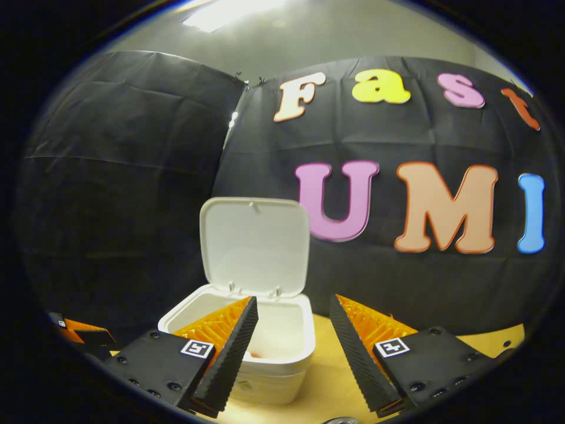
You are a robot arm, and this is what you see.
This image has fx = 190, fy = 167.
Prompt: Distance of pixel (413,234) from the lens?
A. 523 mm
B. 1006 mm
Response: A

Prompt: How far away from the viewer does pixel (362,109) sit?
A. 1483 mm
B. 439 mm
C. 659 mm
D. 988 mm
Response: C

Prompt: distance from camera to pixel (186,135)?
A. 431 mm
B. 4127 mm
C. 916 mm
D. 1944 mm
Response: C

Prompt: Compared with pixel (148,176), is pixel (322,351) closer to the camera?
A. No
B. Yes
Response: B

